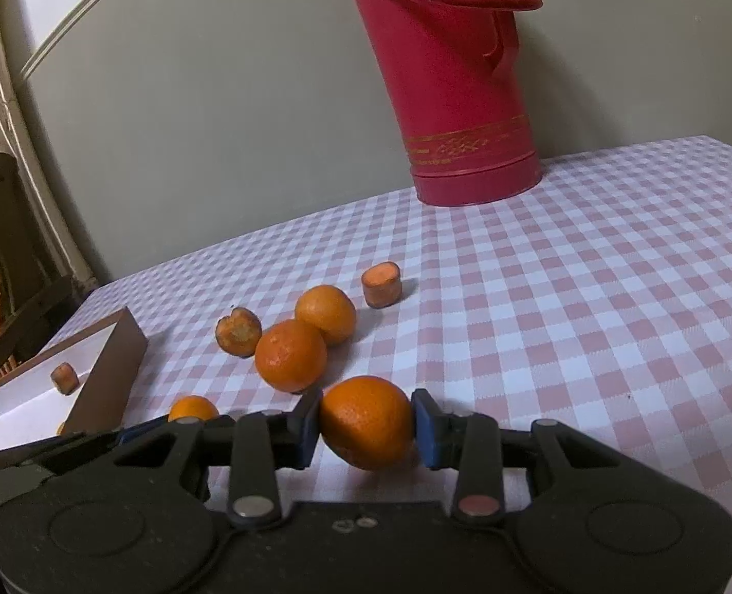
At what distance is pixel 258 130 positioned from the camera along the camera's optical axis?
1.669ft

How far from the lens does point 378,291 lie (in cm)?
25.5

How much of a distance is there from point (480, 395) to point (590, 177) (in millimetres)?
315

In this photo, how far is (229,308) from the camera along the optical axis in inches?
13.84

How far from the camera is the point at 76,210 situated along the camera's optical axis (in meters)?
0.629

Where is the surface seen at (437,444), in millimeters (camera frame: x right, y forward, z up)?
(19, 94, -39)

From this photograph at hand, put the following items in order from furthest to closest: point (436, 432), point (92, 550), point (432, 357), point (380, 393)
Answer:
point (432, 357) > point (380, 393) > point (436, 432) > point (92, 550)

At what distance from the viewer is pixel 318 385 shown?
217mm

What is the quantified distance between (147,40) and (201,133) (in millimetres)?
205

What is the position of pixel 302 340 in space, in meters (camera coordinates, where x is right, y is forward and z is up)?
(-0.035, 0.205, -0.023)

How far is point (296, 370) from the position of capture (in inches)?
7.91

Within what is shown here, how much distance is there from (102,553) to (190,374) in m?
0.256

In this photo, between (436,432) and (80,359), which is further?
(80,359)

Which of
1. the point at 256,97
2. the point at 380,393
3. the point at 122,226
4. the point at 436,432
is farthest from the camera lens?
the point at 122,226

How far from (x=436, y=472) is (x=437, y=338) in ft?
0.297

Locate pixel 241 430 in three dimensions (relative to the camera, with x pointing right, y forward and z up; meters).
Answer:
(-0.030, 0.084, -0.032)

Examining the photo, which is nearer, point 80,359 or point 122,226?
point 80,359

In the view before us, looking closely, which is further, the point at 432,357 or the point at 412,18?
the point at 412,18

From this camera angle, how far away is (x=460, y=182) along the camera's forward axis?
1.206 feet

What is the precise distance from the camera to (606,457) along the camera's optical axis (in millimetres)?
66

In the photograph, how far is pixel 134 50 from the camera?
449 mm

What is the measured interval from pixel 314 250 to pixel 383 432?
30.8cm

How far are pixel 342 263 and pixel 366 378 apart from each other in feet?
0.747
